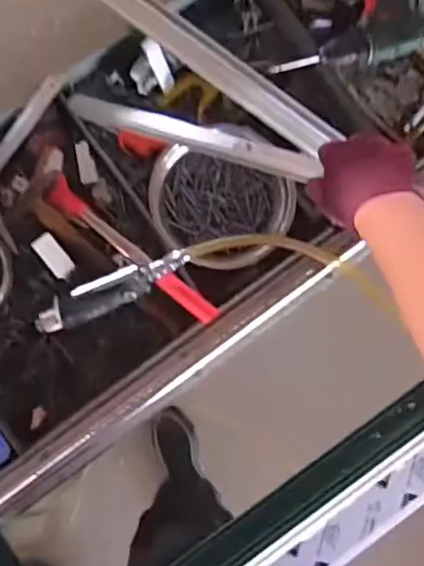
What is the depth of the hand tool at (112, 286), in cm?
81.6
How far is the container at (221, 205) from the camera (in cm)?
86.2
